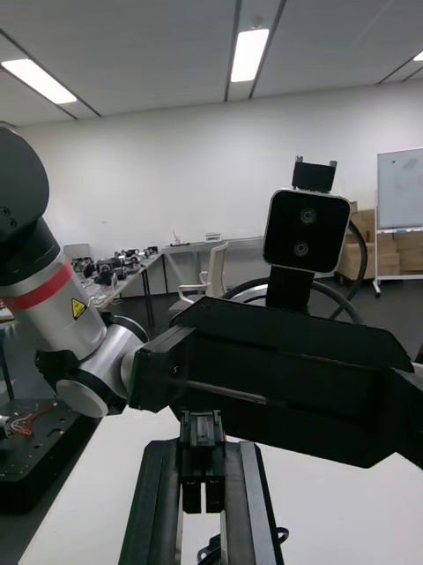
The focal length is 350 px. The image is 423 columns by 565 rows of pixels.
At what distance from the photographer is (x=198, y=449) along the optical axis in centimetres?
8.6

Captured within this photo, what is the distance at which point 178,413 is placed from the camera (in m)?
0.170

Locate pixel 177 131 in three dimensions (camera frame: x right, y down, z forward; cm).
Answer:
(-40.0, -208.4, 475.5)

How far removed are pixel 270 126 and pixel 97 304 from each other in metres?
3.589

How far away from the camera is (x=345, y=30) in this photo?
125.28 inches

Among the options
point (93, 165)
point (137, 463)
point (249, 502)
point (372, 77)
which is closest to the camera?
point (249, 502)

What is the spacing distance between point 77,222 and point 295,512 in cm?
507.5

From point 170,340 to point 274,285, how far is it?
3.56 inches

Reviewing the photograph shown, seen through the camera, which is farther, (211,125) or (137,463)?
(211,125)

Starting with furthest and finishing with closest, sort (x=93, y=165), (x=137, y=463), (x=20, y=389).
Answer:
(x=93, y=165), (x=20, y=389), (x=137, y=463)

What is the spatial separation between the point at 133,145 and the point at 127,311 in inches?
91.39

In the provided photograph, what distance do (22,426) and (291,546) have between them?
5.963ft

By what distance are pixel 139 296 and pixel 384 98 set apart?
4.226 metres

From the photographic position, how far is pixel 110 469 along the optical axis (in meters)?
0.755

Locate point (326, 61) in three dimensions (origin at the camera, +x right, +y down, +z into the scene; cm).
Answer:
(131.5, -243.6, 376.2)

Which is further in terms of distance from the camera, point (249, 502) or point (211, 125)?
point (211, 125)

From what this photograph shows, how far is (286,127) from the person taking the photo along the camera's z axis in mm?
4637

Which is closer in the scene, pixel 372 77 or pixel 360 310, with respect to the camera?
pixel 360 310

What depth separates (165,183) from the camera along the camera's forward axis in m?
4.883

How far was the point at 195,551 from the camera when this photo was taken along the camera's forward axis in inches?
21.71

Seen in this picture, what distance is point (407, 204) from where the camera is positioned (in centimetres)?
395.4

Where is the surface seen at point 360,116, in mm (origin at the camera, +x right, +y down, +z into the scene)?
(2038, -2211, 4537)

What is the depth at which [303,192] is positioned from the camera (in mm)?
177
